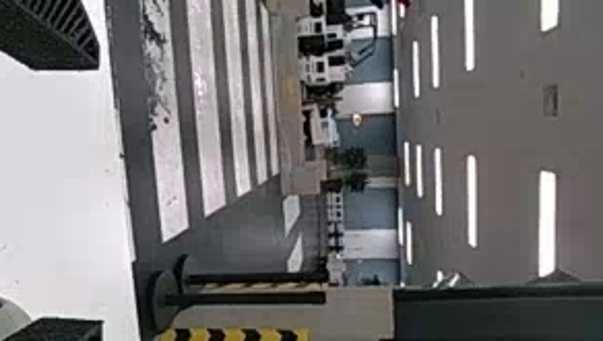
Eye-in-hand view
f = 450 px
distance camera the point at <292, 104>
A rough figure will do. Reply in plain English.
The point at <292, 104> sits about 24 feet away.

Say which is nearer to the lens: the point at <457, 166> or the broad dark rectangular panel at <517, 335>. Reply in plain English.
The broad dark rectangular panel at <517, 335> is nearer.

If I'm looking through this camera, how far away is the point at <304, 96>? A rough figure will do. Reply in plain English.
Roughly 32 feet from the viewpoint.

